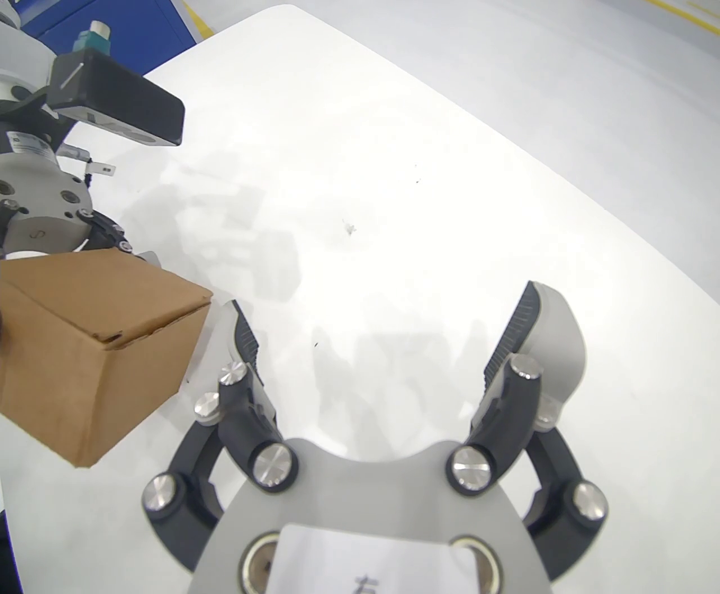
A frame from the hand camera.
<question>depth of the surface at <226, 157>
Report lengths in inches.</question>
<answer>Roughly 12.1 in.</answer>
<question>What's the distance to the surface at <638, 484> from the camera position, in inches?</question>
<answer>Roughly 5.7 in.</answer>
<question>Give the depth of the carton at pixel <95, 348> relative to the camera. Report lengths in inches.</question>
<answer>Roughly 4.1 in.</answer>
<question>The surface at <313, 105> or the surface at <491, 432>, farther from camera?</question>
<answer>The surface at <313, 105>.</answer>
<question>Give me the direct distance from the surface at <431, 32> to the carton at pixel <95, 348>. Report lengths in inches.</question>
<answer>Roughly 85.9 in.</answer>
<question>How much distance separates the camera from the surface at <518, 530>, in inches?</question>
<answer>Roughly 1.8 in.</answer>
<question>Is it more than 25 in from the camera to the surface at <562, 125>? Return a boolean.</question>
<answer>True</answer>
